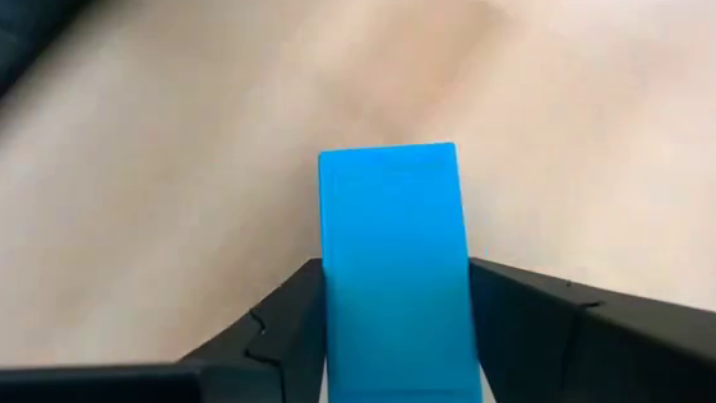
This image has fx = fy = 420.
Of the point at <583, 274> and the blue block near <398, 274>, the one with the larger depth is the point at <583, 274>.
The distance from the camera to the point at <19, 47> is 11.2 cm.
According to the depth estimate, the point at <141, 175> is 11.6 cm from the camera.
